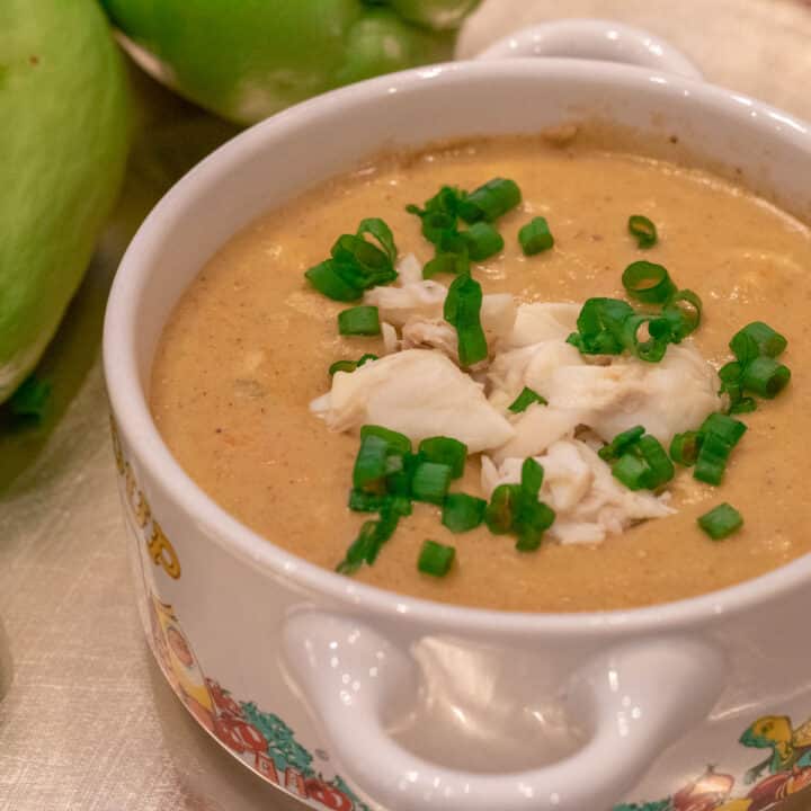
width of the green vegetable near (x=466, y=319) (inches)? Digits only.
0.2
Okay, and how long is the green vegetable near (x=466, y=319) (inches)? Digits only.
0.6
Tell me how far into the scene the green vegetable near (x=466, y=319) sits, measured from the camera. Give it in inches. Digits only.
13.8
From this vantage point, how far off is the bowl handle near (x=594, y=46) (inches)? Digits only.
16.5
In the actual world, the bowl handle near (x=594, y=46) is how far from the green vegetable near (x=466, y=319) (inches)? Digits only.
3.7
